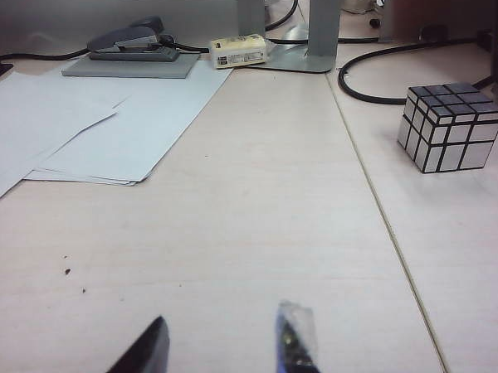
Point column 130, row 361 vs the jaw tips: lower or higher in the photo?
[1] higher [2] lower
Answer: 2
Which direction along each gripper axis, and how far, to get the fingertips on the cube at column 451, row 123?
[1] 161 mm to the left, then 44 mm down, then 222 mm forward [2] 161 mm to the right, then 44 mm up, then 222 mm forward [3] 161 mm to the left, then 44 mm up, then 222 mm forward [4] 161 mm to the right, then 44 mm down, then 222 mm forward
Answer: 4
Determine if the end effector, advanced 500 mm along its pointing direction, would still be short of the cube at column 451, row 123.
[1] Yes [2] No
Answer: 2
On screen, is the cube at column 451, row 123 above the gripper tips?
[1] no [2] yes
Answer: 2
